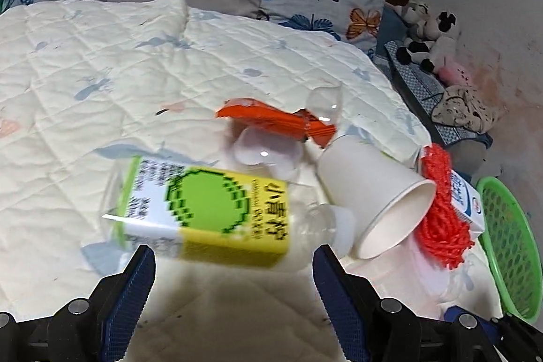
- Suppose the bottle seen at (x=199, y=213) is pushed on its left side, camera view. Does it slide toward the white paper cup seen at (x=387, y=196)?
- Yes
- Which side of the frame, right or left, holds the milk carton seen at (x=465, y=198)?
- Right
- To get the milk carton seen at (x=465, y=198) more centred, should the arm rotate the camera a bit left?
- No
